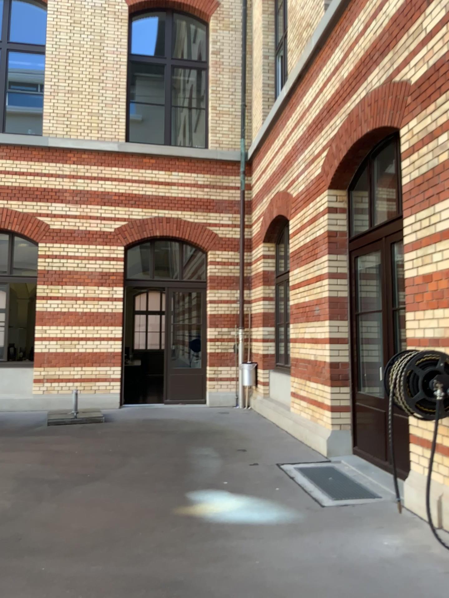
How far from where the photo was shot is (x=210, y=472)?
16.1 ft

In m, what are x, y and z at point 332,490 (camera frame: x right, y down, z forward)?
(0.93, 1.68, 4.30)

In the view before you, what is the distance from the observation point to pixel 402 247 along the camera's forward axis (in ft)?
13.7

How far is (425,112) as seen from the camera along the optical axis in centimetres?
384

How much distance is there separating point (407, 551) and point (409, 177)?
276 cm

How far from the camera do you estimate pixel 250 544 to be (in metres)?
3.25

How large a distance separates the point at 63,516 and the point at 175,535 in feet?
3.17

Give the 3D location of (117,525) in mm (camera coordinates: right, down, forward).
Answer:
(-789, 1661, 3605)

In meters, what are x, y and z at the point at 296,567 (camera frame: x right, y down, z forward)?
(0.42, 1.60, 2.93)

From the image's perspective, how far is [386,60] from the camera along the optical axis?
4555 millimetres

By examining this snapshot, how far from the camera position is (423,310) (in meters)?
3.95

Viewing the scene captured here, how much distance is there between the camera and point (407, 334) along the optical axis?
415 centimetres

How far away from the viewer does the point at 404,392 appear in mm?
3270

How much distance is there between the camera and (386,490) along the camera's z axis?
14.1ft
